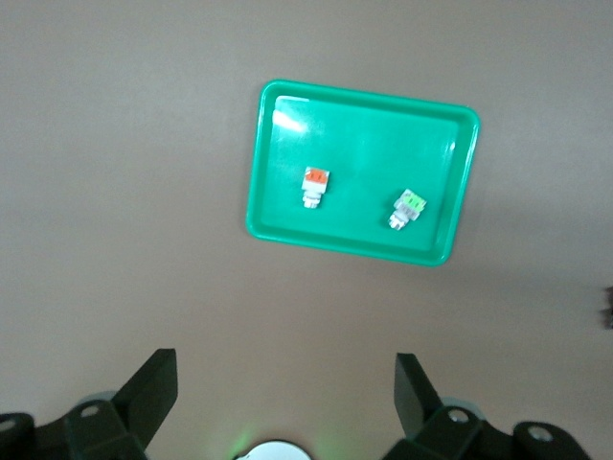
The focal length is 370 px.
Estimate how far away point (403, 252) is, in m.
0.619
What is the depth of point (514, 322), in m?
0.647
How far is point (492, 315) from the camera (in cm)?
64.6
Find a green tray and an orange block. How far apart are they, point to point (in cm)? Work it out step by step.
Green tray: at (364, 126), depth ≈ 59.0 cm
Orange block: at (315, 187), depth ≈ 58.6 cm
Offset in the image plane ≈ 12.5 cm
Depth offset = 59.0 − 58.6 = 0.4 cm
Straight-line distance = √(offset in the image plane² + depth offset²) = √(12.5² + 0.4²) = 12.5 cm
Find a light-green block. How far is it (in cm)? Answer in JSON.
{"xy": [411, 203], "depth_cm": 58.2}
